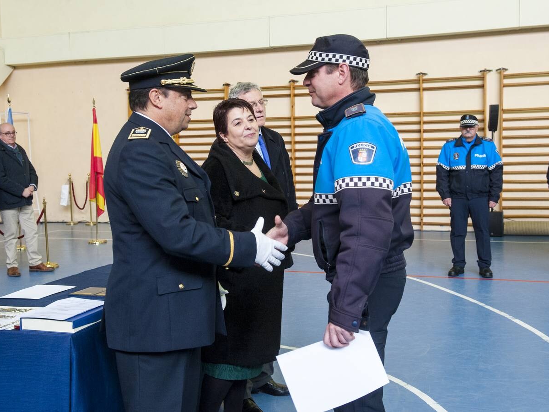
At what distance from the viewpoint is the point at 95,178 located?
8.25 m

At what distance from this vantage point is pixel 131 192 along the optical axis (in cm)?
163

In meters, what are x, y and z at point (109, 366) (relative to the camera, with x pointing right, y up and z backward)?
(-0.64, -0.63, -2.02)

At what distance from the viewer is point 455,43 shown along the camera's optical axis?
347 inches

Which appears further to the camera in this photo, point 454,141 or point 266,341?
point 454,141

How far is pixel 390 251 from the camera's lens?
1846 millimetres

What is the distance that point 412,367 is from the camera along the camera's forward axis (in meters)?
3.28

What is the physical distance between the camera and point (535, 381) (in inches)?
119

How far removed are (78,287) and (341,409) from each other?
1.38m

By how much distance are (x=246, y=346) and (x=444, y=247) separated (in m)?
5.93

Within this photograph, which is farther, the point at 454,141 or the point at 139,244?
the point at 454,141

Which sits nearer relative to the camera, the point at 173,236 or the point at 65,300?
the point at 173,236

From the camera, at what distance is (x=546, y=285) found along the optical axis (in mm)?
5259

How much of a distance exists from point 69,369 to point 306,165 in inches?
322

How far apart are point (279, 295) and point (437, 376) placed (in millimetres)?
1331

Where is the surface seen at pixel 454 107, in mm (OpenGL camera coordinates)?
(3084, 1693, -8911)

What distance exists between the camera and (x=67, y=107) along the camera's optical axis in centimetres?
1122

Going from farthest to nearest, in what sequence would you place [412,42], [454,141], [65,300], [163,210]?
[412,42] > [454,141] > [65,300] > [163,210]

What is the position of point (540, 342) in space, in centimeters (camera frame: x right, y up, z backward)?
(187, -96, -365)

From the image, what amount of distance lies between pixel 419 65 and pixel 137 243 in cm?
830

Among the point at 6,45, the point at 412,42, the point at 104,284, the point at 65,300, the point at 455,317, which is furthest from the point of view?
the point at 6,45

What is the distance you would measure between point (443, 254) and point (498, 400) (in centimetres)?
441

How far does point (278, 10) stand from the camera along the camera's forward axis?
9586 millimetres
